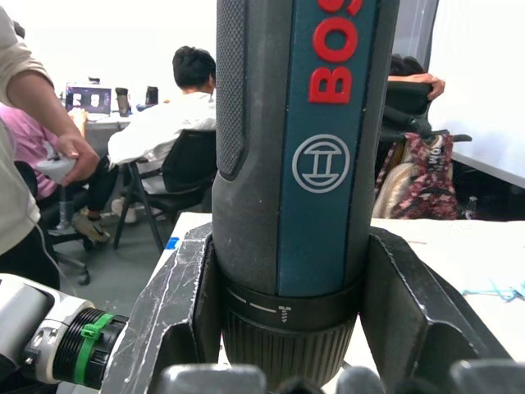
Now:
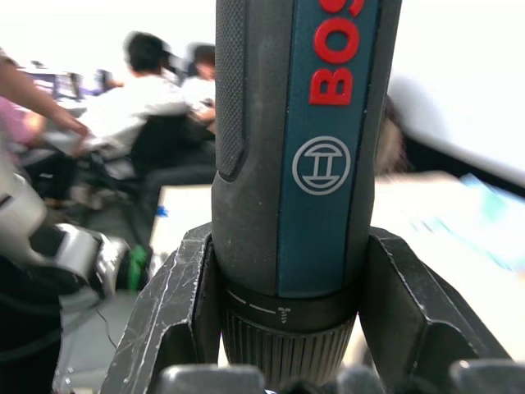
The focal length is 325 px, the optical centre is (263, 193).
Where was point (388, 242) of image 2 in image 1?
on the gripper
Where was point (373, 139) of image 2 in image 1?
on the gripper
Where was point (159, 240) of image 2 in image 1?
hidden
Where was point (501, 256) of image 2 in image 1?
out of view
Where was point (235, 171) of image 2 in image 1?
on the gripper
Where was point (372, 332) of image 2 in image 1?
on the gripper
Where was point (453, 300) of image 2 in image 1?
on the gripper
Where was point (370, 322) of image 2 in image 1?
on the gripper
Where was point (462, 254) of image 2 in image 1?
out of view
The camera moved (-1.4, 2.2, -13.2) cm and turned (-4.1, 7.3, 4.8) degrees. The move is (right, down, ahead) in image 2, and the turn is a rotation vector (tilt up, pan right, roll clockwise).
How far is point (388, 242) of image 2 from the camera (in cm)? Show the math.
Same point in image 1: it moves with the camera, so can't triangulate
Estimated depth ≈ 7.4 cm
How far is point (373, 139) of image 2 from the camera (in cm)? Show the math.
Same point in image 1: it moves with the camera, so can't triangulate
Estimated depth ≈ 6.3 cm
